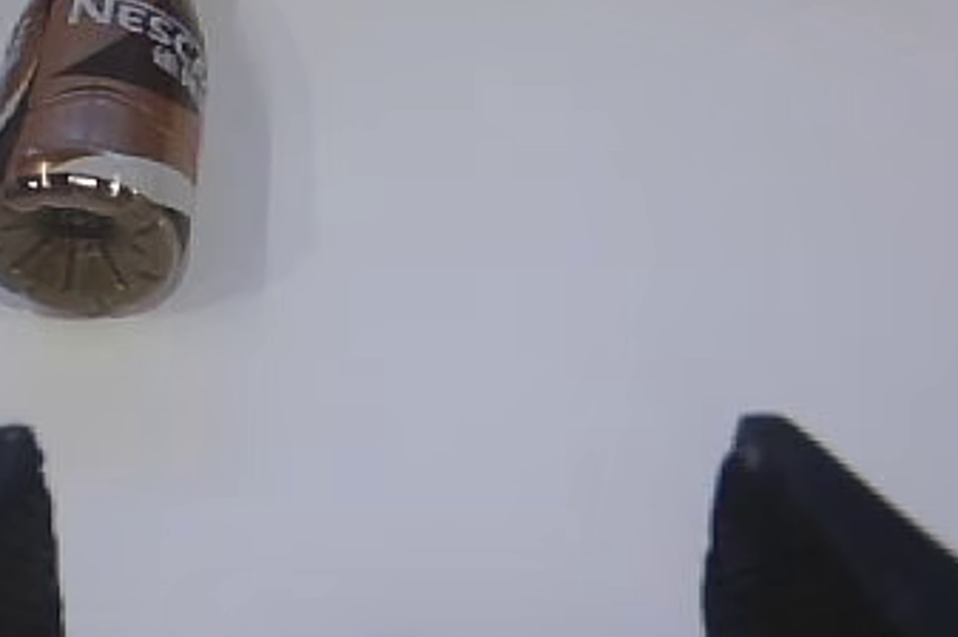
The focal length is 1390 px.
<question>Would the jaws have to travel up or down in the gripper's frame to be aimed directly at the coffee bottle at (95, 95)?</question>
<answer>down</answer>
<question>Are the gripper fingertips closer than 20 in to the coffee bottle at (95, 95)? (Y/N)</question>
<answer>Y</answer>
